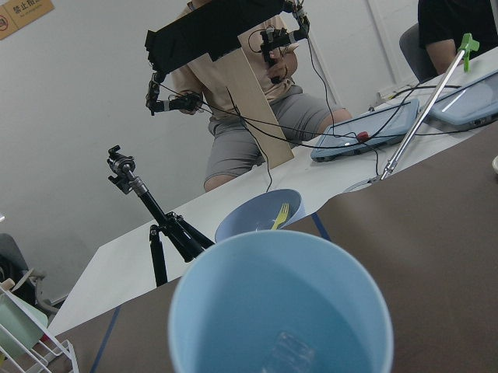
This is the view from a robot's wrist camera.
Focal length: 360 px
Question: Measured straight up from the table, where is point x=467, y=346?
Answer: 0.0 centimetres

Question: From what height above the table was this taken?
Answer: 30.8 centimetres

